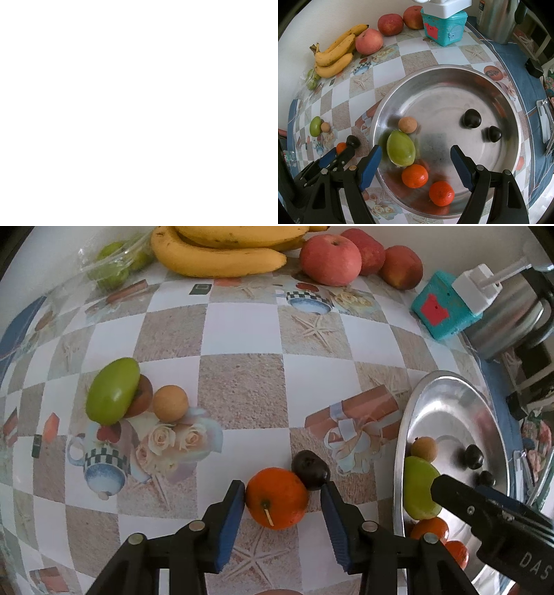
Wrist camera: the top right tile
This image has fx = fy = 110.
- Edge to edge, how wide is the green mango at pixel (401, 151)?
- 1.5 inches
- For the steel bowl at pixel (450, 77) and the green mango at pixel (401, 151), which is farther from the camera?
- The steel bowl
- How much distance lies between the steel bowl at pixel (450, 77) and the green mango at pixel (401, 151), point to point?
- 5.1 inches
